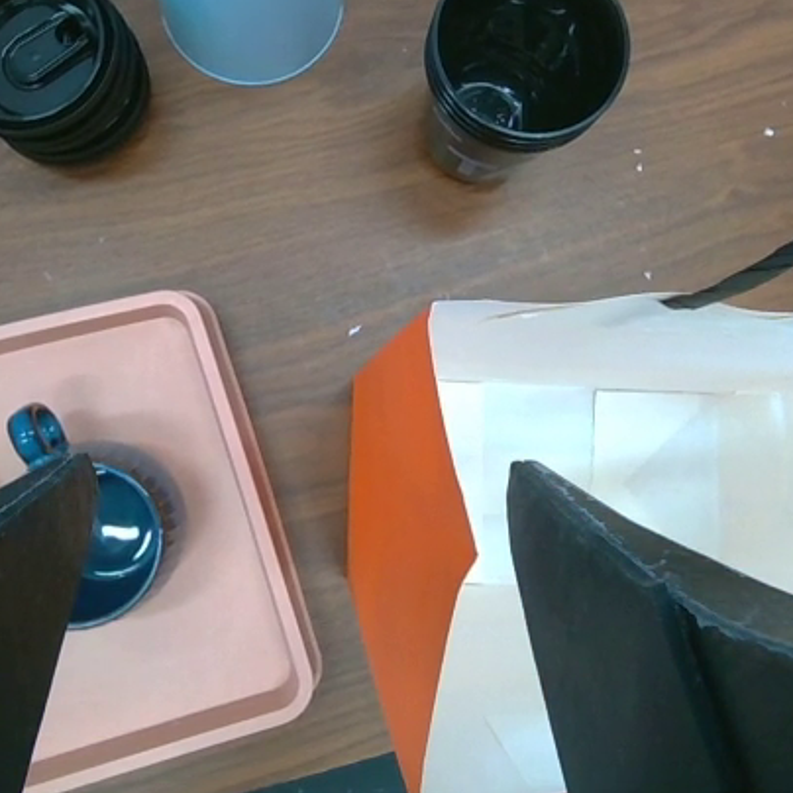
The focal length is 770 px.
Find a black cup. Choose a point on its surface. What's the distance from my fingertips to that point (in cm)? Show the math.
Where the fingertips would meet: pixel (298, 476), depth ~ 14.8 cm
Black cup: pixel (527, 50), depth ~ 40.0 cm
Ahead = object depth - fingertip depth = 40.0 - 14.8 = 25.2 cm
Right of the fingertips ~ 10.6 cm
Down from the fingertips ~ -18.2 cm
Distance = sqrt(ahead**2 + right**2 + down**2) = sqrt(25.2**2 + 10.6**2 + (-18.2)**2) = 32.8 cm
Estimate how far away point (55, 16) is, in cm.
37.8
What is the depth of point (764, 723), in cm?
6.3
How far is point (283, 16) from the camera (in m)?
0.383
